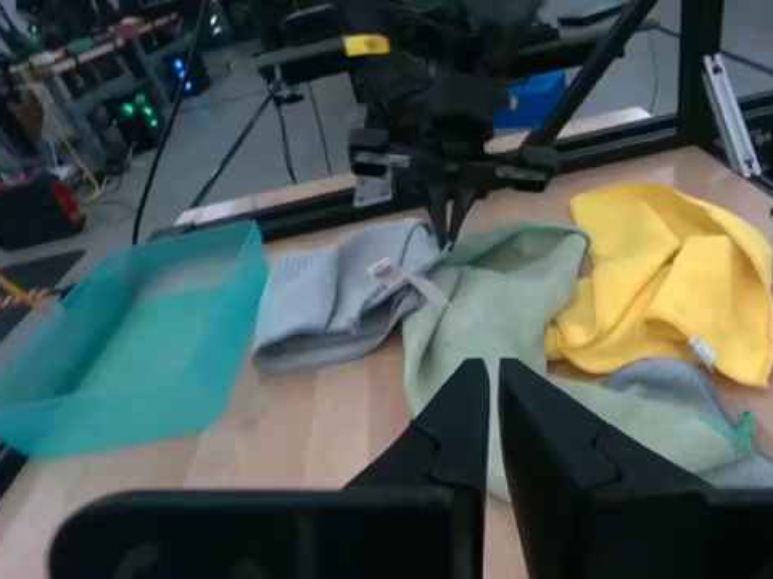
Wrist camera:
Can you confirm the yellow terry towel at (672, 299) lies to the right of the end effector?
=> Yes
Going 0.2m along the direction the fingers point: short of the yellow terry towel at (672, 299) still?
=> Yes
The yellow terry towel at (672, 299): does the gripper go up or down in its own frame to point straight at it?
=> Down
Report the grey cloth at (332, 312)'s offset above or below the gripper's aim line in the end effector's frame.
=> Down 0.123m
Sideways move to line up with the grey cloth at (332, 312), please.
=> Left 0.114m
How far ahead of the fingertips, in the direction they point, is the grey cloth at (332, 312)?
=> Roughly 0.346m
